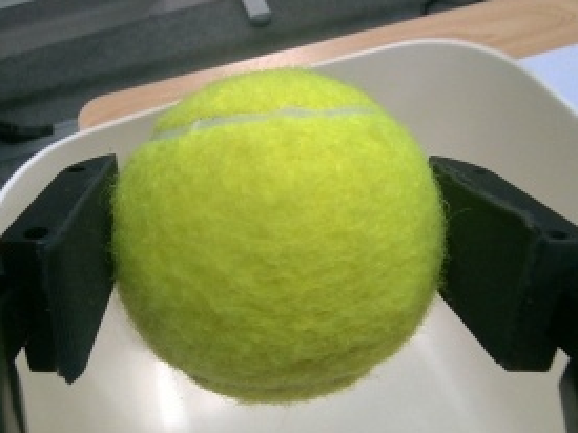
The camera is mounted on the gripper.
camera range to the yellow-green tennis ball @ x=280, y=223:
7.8 cm
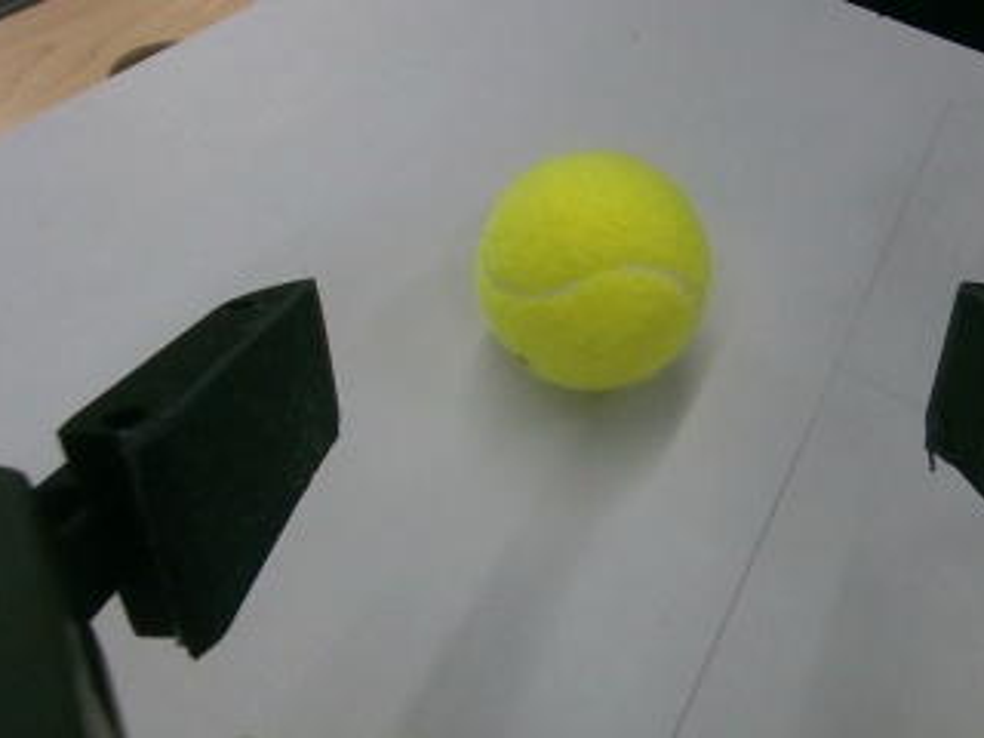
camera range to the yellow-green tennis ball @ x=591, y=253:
16.3 cm
